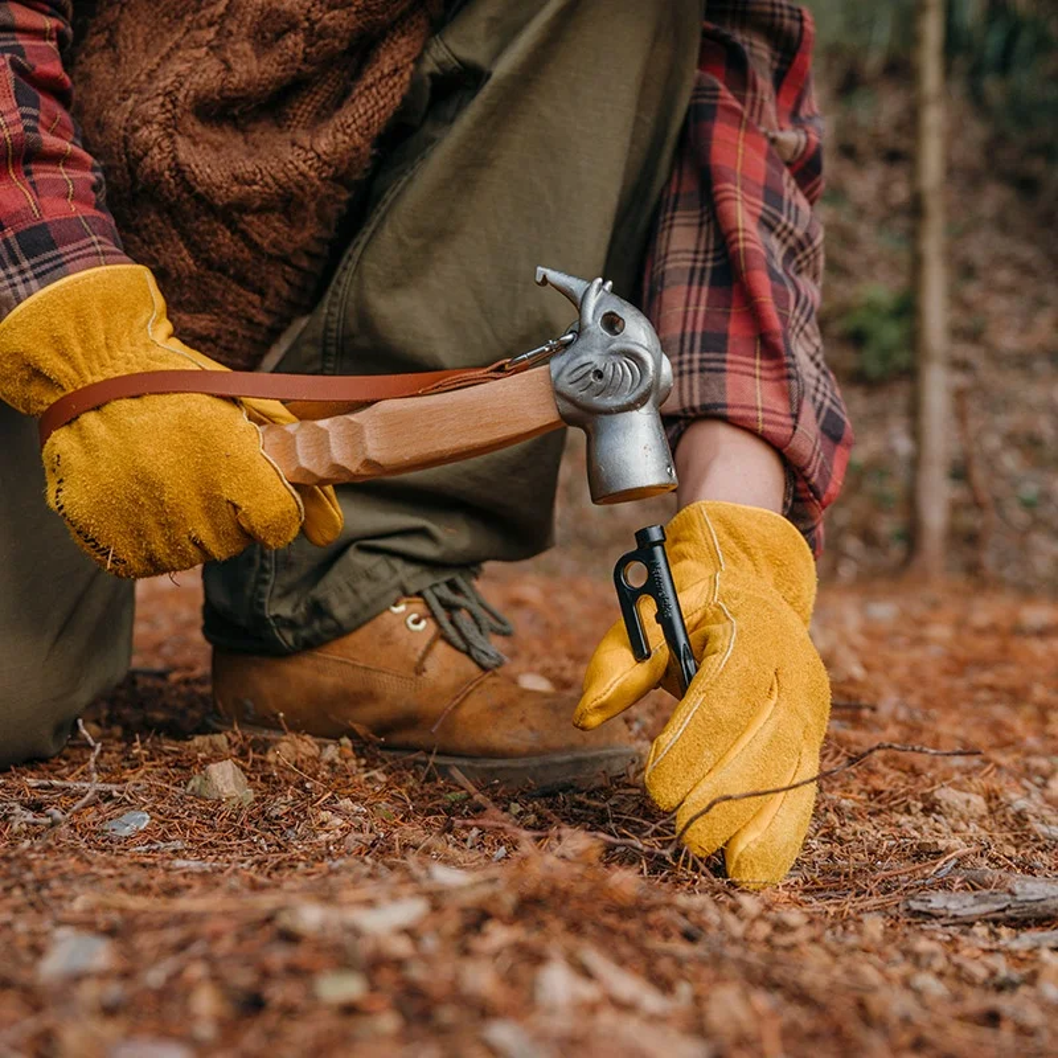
(1) Measure the width of the hammer at pixel (517, 407) from the image.
[A] 4 centimeters
[B] 13 centimeters
[C] 7 centimeters
Solution: B
(2) How far does the yellow leather glove at pixel (730, 689) lie from the point of view of this shot?
[A] 89 centimeters
[B] 177 centimeters
Solution: A
(3) What is the real-world size of the brown leather strap at pixel (269, 388) at its longest?
[A] 27 centimeters
[B] 119 centimeters
[C] 250 centimeters
[D] 56 centimeters
Solution: A
(4) Estimate the yellow leather glove at pixel (730, 689)'s real width, not how big it looks in the image.
[A] 30 centimeters
[B] 20 centimeters
[C] 13 centimeters
[D] 45 centimeters
Solution: C
(5) How long do you think the brown leather boot at pixel (419, 704) is?
[A] 13 centimeters
[B] 62 centimeters
[C] 28 centimeters
Solution: C
(6) The small stone at pixel (623, 984) — real length?
[A] 18 centimeters
[B] 9 centimeters
[C] 2 centimeters
[D] 4 centimeters
Solution: D
(7) closer one? the small stone at pixel (623, 984) / the brown leather strap at pixel (269, 388)
[A] the brown leather strap
[B] the small stone
Solution: B
(8) I'm trying to figure out if the brown leather boot at pixel (419, 704) or the hammer at pixel (517, 407) is closer to the camera. Which?
[A] the hammer
[B] the brown leather boot
Solution: A
